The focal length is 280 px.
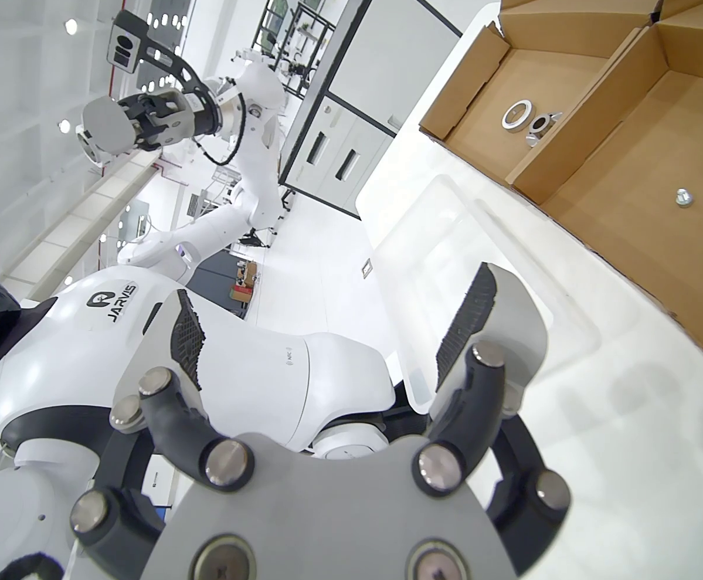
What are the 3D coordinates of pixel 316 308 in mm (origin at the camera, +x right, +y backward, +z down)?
(-425, -3031, 203)

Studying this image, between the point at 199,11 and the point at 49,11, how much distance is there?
2258 mm

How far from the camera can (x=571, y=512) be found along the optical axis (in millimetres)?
270

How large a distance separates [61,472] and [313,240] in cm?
348.2

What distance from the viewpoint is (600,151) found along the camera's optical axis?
32.9 cm

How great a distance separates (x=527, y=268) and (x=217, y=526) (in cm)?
42.0

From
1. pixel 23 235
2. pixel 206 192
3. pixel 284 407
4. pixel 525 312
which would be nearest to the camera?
pixel 525 312

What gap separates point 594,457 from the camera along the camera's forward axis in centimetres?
26.8

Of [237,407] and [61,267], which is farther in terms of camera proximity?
[61,267]

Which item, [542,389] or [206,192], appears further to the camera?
[206,192]

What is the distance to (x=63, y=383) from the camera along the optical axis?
0.308m

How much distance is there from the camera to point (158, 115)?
0.301 metres

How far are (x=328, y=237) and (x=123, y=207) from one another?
4.421 m

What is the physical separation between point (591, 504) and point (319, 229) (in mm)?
3545

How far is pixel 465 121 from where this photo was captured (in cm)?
55.7

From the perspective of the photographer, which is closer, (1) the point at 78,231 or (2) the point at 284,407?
(2) the point at 284,407

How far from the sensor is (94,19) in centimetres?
341.0

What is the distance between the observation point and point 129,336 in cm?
35.3

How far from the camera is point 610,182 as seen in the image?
0.313 m

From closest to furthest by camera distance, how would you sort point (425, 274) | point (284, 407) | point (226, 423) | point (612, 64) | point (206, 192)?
point (612, 64)
point (226, 423)
point (284, 407)
point (425, 274)
point (206, 192)

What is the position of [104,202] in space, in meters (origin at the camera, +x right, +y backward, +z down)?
(-4.478, -4.590, -1.562)

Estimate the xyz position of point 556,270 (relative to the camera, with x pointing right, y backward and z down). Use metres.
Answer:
(0.248, -0.346, -0.023)

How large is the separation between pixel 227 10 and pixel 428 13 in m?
5.806
